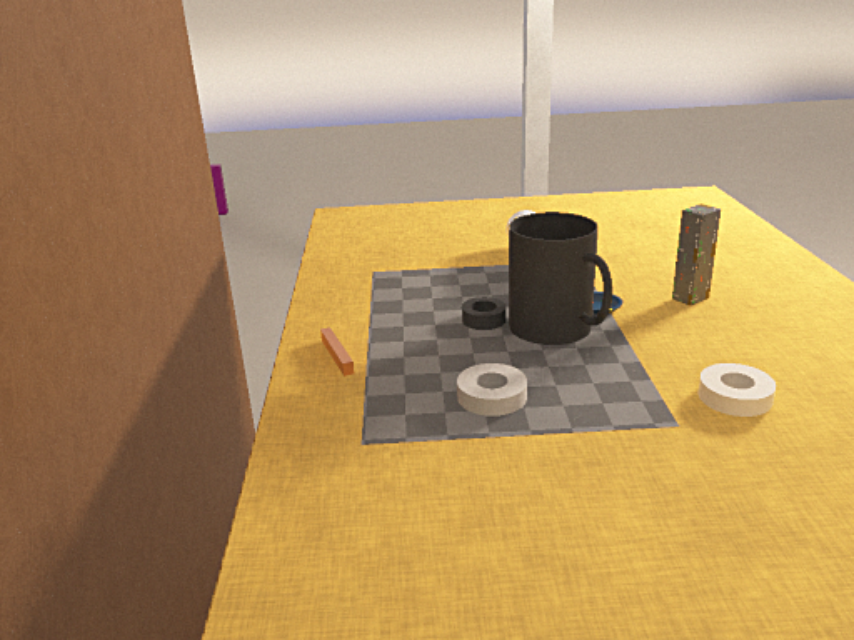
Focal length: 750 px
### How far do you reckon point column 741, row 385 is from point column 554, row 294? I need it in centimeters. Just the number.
21.2

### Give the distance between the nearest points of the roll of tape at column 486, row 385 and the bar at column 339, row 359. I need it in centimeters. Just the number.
12.1

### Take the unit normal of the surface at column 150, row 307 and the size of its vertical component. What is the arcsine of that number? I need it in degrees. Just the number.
0

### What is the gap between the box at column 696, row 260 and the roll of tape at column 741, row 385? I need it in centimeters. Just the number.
17.7

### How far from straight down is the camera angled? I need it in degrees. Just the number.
64

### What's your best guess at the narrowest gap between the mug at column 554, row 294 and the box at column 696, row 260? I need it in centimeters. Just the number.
12.6

